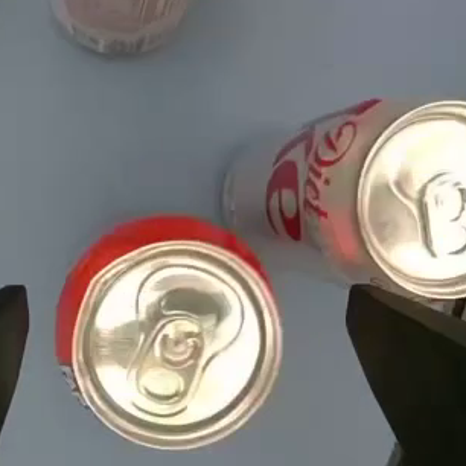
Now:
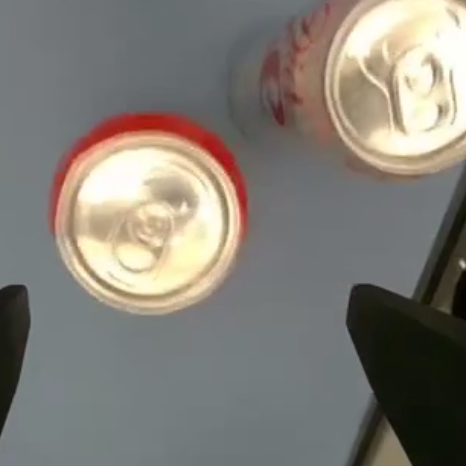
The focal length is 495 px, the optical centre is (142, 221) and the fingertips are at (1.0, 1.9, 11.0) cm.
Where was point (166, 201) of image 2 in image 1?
[198, 314]
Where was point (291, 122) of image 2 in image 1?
[309, 235]
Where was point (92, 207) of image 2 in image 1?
[114, 321]
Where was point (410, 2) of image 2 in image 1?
[436, 126]
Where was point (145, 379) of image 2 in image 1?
out of view
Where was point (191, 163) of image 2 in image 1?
[224, 272]
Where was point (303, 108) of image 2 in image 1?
[328, 222]
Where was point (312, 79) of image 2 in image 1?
[342, 194]
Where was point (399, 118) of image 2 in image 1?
[428, 239]
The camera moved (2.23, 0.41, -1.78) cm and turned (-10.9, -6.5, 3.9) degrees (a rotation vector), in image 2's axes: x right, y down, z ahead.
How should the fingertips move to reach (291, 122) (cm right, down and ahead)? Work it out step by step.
Match in image 1: (309, 235)
Lens distortion: small
Without the rotation = (309, 235) rotated by (10.9, 6.5, -3.9) degrees = (375, 124)
Parallax in x = 375 − 291 = 84 px
Pixels from centre = 375 − 142 = 233 px
Depth = (focal length × move right − pixels from centre × move ahead) / parallax = (495 × 2.23 − 233 × (-1.78)) / 84 = (1103.85 − (-414.74)) / 84 = 1518.59 / 84 = 18.1 cm
Right of the camera = (x − centre x) × depth / focal length = (291 − 142) × 18.1 / 495 = 5.4 cm
Down from the camera = (y − centre y) × depth / focal length = (122 − 221) × 18.1 / 495 = -3.6 cm
From the fingertips = (right, down, depth) − fingertips = (5.4, -3.6, 18.1) − (1.0, 1.9, 11.0) = (4.4, -5.5, 7.1) cm
If I closed now, would that point be between the fingertips? no
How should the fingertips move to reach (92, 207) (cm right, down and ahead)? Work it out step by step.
Match in image 1: (114, 321)
Lens distortion: small
Without the rotation = (114, 321) rotated by (10.9, 6.5, -3.9) degrees = (174, 225)
Parallax in x = 174 − 92 = 82 px
Pixels from centre = 174 − 142 = 32 px
Depth = (focal length × move right − pixels from centre × move ahead) / parallax = (495 × 2.23 − 32 × (-1.78)) / 82 = (1103.85 − (-56.96)) / 82 = 1160.81 / 82 = 14.2 cm
Right of the camera = (x − centre x) × depth / focal length = (92 − 142) × 14.2 / 495 = -1.4 cm
Down from the camera = (y − centre y) × depth / focal length = (207 − 221) × 14.2 / 495 = -0.4 cm
From the fingertips = (right, down, depth) − fingertips = (-1.4, -0.4, 14.2) − (1.0, 1.9, 11.0) = (-2.4, -2.3, 3.2) cm
If I closed now, would that point be between the fingertips? no
